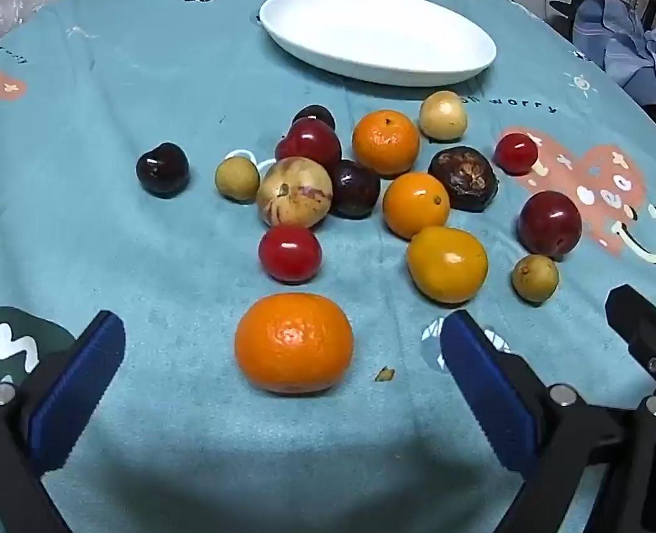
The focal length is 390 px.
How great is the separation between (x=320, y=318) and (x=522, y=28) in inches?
21.20

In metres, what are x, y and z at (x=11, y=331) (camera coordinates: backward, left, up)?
(-0.138, 0.146, -0.038)

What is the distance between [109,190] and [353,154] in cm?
16.4

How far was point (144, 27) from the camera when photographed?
363 mm

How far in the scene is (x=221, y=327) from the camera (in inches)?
6.90

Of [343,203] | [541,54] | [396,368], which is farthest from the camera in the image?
[541,54]

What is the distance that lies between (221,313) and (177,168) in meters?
0.10

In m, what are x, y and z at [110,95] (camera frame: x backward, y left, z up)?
(-0.273, 0.187, 0.143)

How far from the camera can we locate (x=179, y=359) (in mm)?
163

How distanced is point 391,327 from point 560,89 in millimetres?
345

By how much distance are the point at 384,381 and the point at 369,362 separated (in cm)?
1.1

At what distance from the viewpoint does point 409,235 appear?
0.21 metres

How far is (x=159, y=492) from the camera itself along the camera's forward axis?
12.6 centimetres

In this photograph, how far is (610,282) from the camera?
207 millimetres

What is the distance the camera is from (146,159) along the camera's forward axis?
0.20m

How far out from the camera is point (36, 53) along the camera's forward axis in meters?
0.32

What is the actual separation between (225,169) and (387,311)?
12.0 centimetres

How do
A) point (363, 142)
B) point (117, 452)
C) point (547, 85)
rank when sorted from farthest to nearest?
point (547, 85)
point (363, 142)
point (117, 452)

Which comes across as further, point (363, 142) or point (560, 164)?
point (560, 164)

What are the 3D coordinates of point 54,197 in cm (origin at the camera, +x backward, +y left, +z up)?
(-20.4, 17.6, 3.9)

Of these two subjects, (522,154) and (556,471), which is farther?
(522,154)

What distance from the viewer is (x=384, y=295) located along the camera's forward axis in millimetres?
193

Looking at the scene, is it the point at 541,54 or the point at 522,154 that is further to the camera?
the point at 541,54
